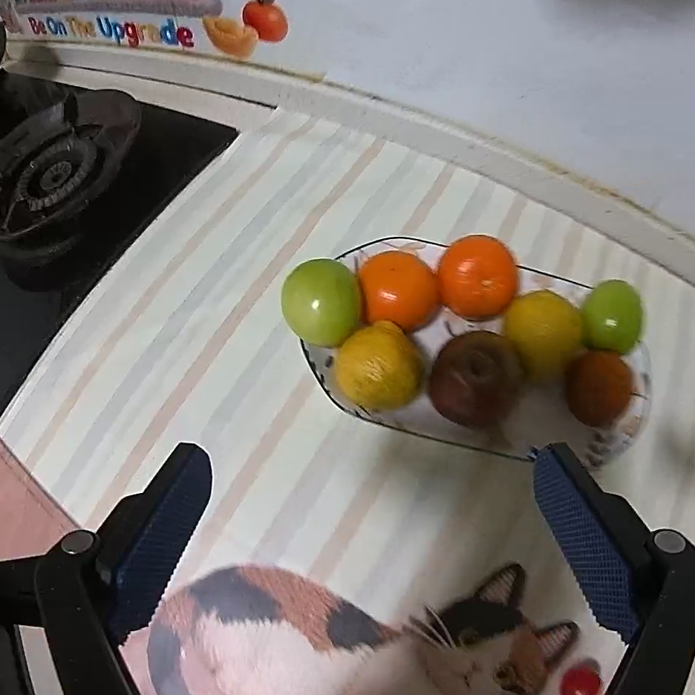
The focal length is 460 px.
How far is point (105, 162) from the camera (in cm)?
40.5
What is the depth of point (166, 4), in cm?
42.9
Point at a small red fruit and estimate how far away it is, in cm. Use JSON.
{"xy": [261, 12], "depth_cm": 39.7}
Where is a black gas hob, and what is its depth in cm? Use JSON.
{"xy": [18, 209], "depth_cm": 37.6}
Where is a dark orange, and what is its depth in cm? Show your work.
Location: (476, 269)
Edge pixels: (470, 235), (486, 318)
Span in pixels = √((486 - 470)² + (318 - 235)²) = 85 px
True span ≈ 6.1 cm
Depth = focal length × true span / span in pixels = 460 × 6.1 / 85 = 33.0 cm
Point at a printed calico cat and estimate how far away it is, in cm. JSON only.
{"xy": [286, 648], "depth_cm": 24.3}
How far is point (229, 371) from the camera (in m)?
0.34
